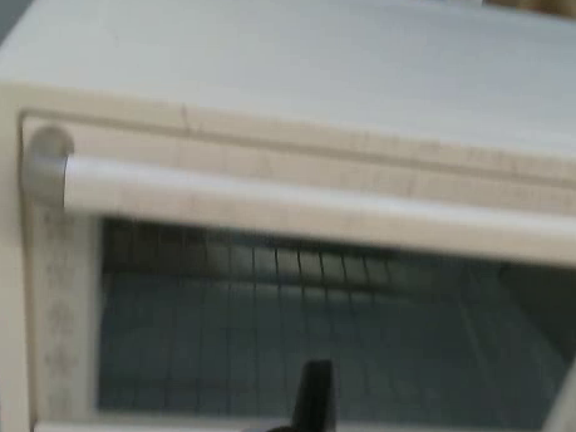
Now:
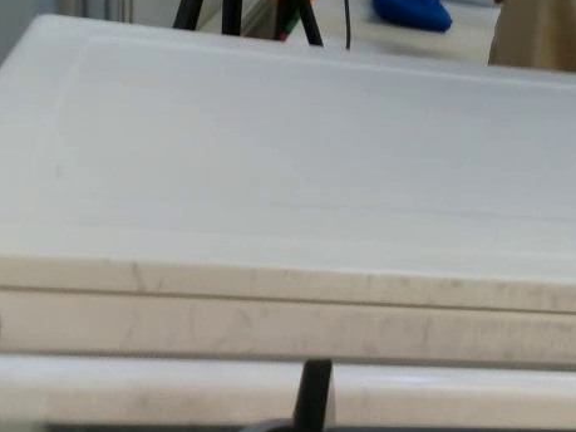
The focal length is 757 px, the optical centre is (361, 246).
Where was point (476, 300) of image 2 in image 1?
[451, 161]
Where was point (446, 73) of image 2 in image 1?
[436, 11]
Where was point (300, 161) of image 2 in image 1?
[311, 57]
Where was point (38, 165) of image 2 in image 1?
[99, 37]
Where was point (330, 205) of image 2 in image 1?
[336, 87]
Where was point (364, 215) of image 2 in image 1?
[364, 96]
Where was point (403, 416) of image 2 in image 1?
[390, 234]
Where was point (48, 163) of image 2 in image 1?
[107, 37]
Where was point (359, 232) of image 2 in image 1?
[360, 106]
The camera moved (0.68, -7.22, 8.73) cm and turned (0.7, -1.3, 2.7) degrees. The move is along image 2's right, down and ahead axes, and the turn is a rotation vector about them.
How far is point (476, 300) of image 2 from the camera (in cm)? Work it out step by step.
In image 1: (451, 161)
Lens distortion: small
Corrected for the turn = (451, 161) rotated by (-0.7, 1.3, -2.7) degrees = (464, 166)
Shift in y = 166 − 300 = -134 px
Pixels from centre = 166 − 246 = -80 px
Depth = (focal length × move down − pixels from centre × move ahead) / shift = (757 × (-7.22) − (-80) × 8.73) / (-134) = (-5465.54 − (-698.4)) / (-134) = -4767.14 / (-134) = 35.6 cm
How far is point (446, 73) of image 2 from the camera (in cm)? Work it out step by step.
In image 1: (436, 11)
Lens distortion: small
Corrected for the turn = (436, 11) rotated by (-0.7, 1.3, -2.7) degrees = (442, 17)
Shift in y = 17 − 73 = -56 px
Pixels from centre = 17 − 246 = -229 px
Depth = (focal length × move down − pixels from centre × move ahead) / shift = (757 × (-7.22) − (-229) × 8.73) / (-56) = (-5465.54 − (-1999.17)) / (-56) = -3466.37 / (-56) = 61.9 cm
